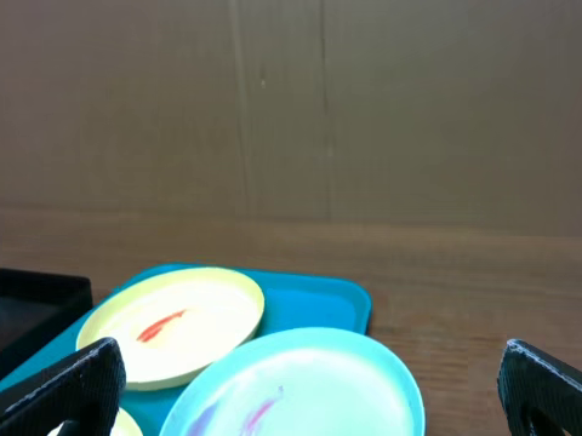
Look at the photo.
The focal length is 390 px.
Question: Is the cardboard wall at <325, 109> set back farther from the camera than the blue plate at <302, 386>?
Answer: Yes.

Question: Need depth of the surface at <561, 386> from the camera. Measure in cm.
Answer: 7 centimetres, roughly.

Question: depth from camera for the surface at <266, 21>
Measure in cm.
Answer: It's roughly 58 centimetres from the lens.

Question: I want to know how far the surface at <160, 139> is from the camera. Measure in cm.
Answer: Around 71 centimetres.

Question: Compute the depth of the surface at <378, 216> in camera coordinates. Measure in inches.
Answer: Approximately 25 inches.

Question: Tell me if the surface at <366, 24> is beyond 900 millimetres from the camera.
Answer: No.

